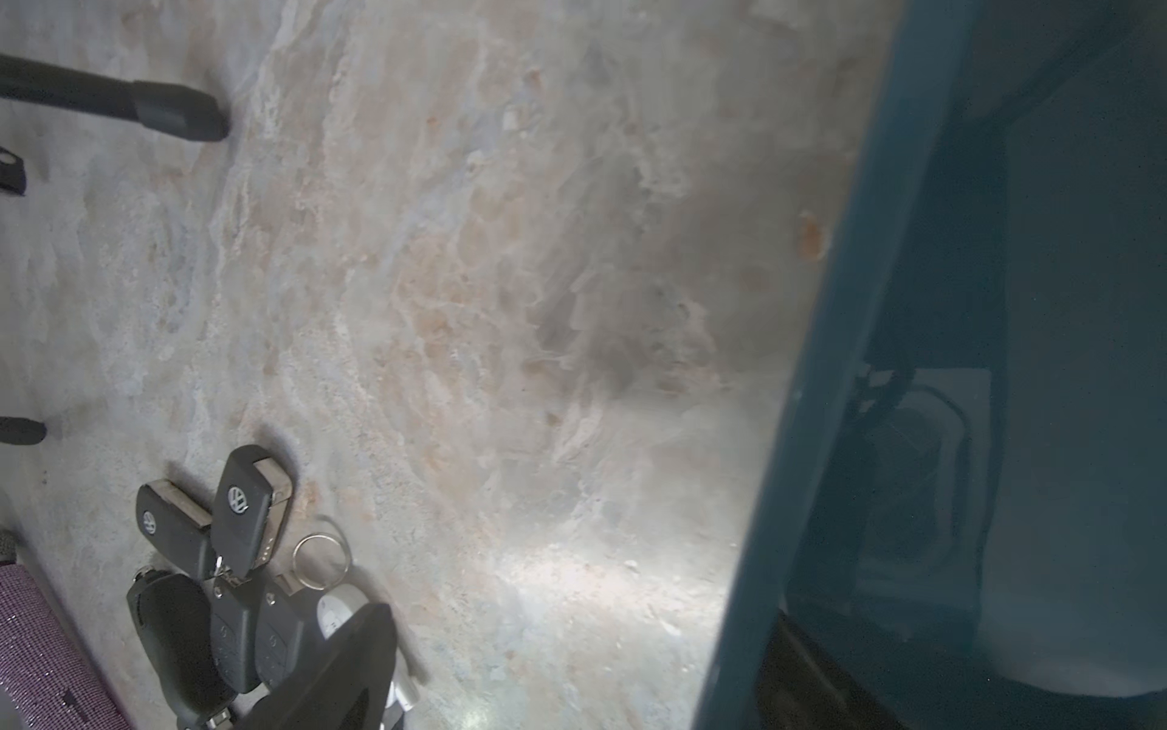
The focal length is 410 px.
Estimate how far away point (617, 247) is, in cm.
12.4
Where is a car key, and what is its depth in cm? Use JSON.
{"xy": [253, 495], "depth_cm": 19.1}
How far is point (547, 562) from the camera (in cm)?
14.8
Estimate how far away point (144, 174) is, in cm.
21.9
